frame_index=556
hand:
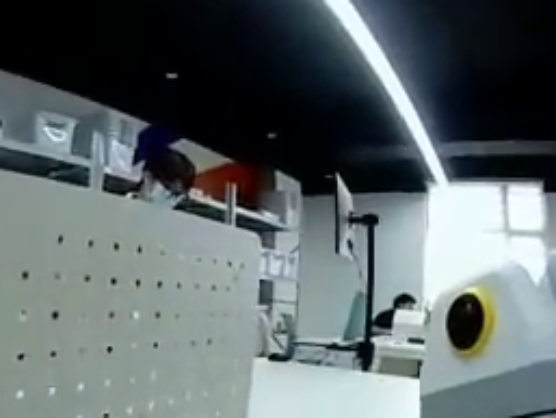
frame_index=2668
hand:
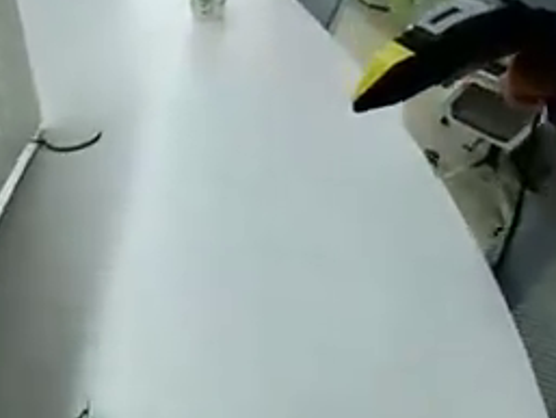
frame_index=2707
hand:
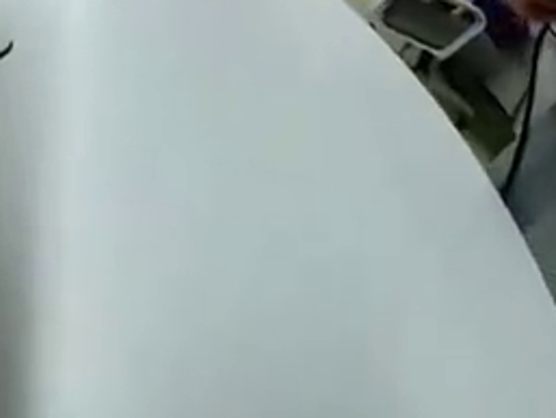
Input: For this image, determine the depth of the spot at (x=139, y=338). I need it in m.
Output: ~0.15 metres
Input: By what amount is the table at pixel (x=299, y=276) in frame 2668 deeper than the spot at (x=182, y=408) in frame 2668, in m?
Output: ~0.08 metres
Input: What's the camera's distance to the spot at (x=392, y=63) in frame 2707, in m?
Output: ~0.36 metres
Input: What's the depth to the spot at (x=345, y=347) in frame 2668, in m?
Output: ~0.24 metres
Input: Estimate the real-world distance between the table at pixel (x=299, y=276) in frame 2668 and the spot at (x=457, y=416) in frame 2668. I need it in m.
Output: ~0.12 metres
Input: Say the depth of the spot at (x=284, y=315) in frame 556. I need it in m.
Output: ~4.78 metres
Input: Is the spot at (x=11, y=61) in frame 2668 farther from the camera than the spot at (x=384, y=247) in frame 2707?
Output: Yep
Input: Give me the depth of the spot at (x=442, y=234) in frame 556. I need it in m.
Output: ~5.63 metres
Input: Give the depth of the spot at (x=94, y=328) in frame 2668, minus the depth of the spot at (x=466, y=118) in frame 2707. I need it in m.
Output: -1.60 metres
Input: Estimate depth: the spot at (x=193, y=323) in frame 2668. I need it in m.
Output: ~0.23 metres
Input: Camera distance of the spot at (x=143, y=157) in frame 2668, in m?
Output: ~0.36 metres
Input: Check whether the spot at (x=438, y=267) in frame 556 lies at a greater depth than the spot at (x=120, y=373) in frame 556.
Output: Yep
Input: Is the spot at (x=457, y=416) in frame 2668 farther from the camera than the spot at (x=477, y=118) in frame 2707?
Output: Nope
